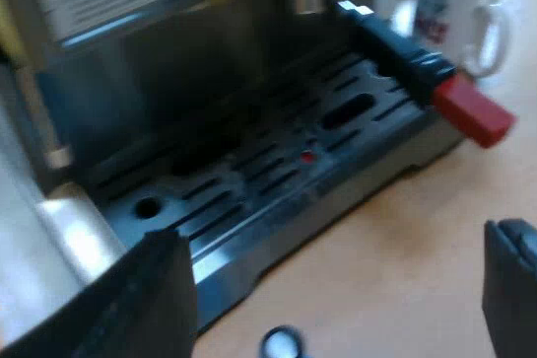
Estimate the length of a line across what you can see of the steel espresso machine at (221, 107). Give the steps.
Actual size ≈ 29.0 cm
Edges: (13, 107), (499, 107)
Size in pixels = 499 − 13 = 486 px
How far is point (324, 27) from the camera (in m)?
0.521
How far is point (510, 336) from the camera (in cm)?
10.6
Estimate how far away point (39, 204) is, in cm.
41.4
